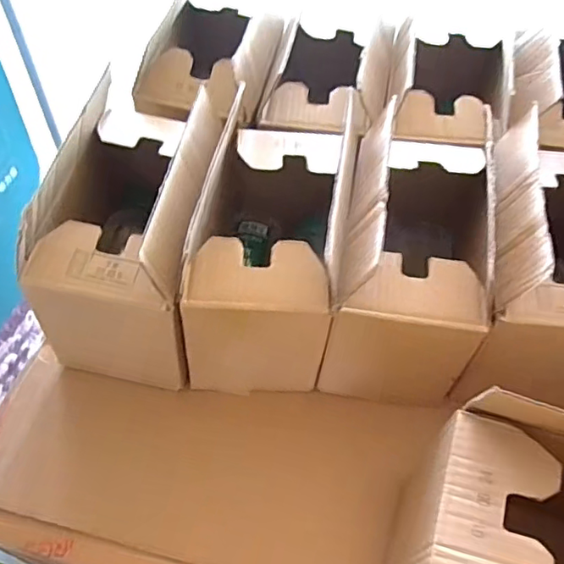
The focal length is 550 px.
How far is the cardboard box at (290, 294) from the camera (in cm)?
55.6
